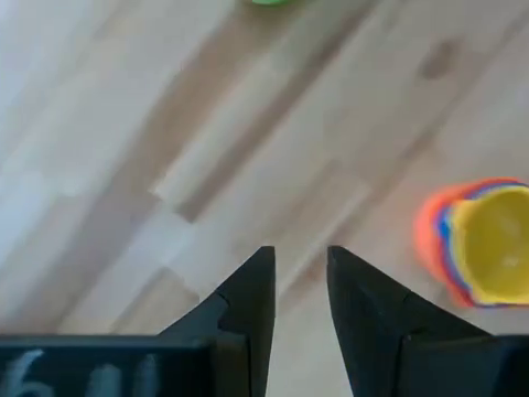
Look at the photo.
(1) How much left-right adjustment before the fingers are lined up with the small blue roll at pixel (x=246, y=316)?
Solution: This image doesn't seem to have a small blue roll in it.
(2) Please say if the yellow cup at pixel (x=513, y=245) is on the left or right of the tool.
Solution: Right
